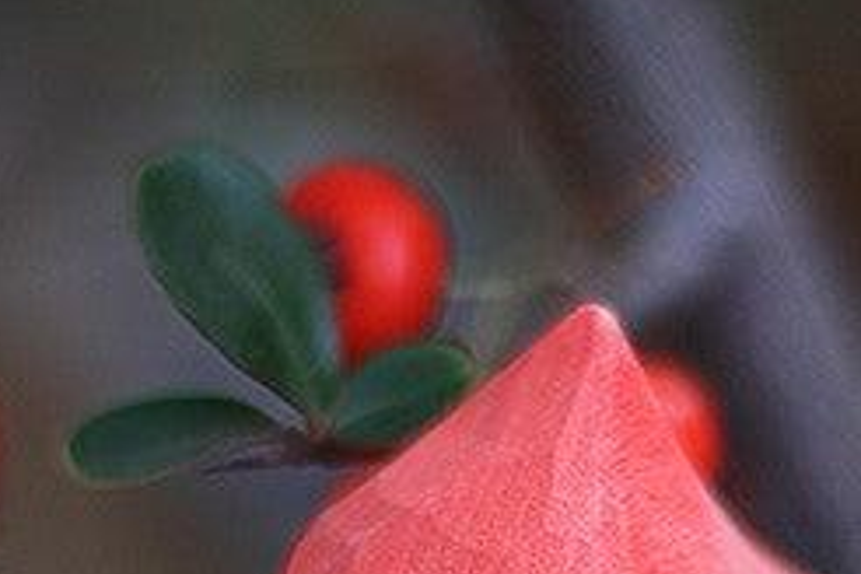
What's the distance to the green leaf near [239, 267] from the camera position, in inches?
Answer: 8.2 in
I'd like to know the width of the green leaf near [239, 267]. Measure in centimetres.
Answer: 0.6 cm
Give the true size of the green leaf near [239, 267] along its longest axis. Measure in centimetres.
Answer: 1.3 cm
